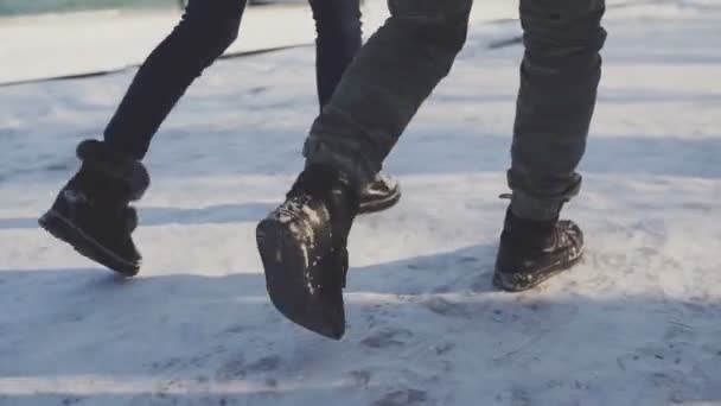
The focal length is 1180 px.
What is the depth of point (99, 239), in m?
2.480
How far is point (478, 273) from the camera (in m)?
2.539
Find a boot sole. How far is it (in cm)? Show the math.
Location: (294, 281)
Endpoints: (260, 222), (327, 337)
Apparent size = √((327 - 260)² + (337 - 222)²) = 133 px
True size ≈ 23.3 cm
Depth = focal length × true size / apparent size = 1180 × 23.3 / 133 = 206.7 cm
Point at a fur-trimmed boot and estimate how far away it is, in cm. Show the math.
Location: (101, 208)
Endpoints: (101, 141), (101, 264)
Apparent size = 264 - 141 = 123 px
True size ≈ 25.8 cm
Depth = focal length × true size / apparent size = 1180 × 25.8 / 123 = 247.5 cm
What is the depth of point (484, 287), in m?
2.465
